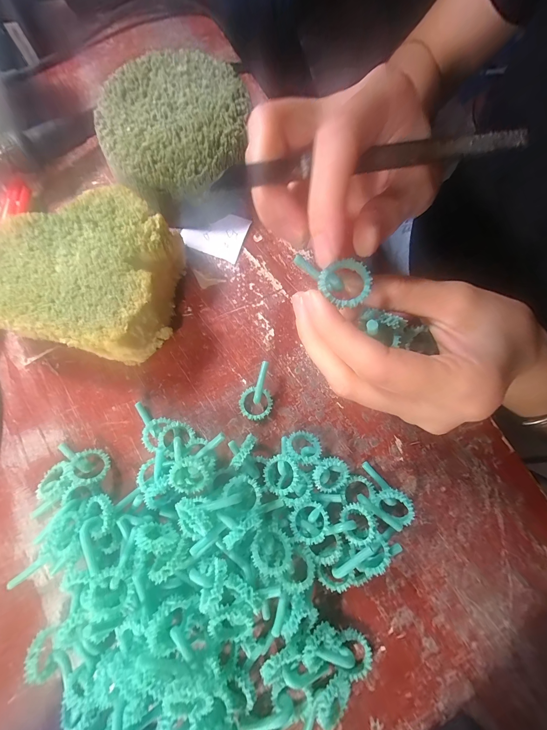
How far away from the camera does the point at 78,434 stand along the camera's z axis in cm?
17.8

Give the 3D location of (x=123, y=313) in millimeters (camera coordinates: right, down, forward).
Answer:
(-82, -28, 151)

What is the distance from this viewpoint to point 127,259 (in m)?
0.159

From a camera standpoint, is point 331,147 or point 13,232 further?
point 13,232

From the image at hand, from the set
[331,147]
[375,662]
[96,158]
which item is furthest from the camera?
[96,158]

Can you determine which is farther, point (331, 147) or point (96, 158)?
point (96, 158)

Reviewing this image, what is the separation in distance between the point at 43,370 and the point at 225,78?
227 millimetres

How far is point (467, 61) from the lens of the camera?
23.0 centimetres

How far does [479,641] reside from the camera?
0.507 feet

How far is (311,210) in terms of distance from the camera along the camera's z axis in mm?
107

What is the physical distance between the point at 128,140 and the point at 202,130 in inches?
1.86

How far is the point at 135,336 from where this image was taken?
0.538 feet

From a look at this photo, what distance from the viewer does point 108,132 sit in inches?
6.98

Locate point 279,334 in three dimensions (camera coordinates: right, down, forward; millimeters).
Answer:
(4, -21, 193)

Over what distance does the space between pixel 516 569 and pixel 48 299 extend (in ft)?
1.006

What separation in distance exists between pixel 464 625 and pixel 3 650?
25.7cm

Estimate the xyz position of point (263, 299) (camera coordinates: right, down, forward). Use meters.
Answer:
(-0.007, -0.046, 0.198)

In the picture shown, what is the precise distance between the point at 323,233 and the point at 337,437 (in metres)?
0.122

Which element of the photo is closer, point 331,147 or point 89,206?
point 331,147

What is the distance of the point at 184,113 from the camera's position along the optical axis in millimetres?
175

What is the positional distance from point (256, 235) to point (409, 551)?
0.231 metres

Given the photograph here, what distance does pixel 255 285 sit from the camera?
0.657 ft

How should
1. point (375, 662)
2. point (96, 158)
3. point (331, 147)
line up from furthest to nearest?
point (96, 158) → point (375, 662) → point (331, 147)
